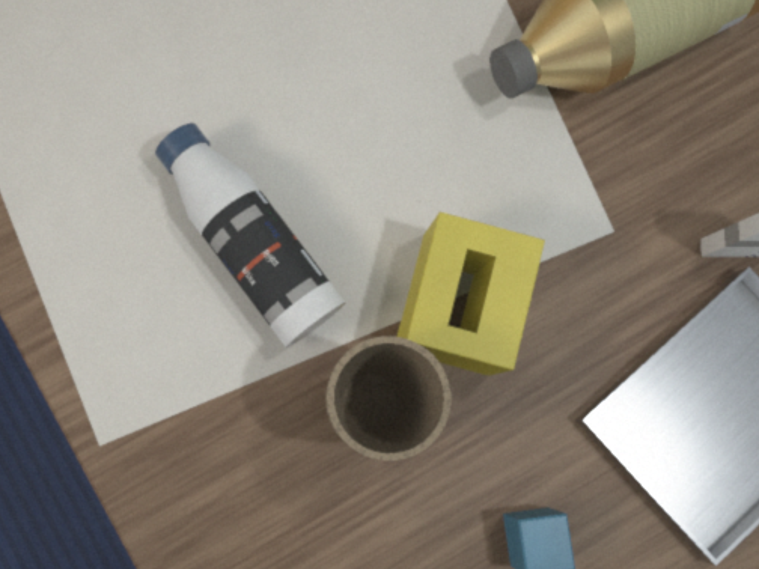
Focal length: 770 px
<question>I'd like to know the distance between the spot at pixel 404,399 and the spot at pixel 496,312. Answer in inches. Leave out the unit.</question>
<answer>3.0</answer>
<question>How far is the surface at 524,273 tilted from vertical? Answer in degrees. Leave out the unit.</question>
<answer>90</answer>
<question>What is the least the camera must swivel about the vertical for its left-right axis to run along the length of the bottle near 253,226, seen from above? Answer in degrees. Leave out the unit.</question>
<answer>52</answer>
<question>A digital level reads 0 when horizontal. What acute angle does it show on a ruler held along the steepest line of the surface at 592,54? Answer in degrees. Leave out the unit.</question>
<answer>51</answer>
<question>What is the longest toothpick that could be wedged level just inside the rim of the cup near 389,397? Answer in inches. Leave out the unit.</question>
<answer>2.1</answer>
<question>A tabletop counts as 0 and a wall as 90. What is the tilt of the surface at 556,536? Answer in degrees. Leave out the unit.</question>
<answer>0</answer>
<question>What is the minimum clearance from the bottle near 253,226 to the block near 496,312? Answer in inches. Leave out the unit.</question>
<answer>1.4</answer>
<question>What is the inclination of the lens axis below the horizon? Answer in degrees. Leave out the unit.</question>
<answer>78</answer>
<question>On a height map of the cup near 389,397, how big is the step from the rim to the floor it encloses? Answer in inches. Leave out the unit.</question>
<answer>3.4</answer>
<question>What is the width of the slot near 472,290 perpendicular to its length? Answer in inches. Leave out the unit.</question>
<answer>0.6</answer>
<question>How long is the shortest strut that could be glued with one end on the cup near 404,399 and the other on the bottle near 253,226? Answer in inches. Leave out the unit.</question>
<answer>1.1</answer>
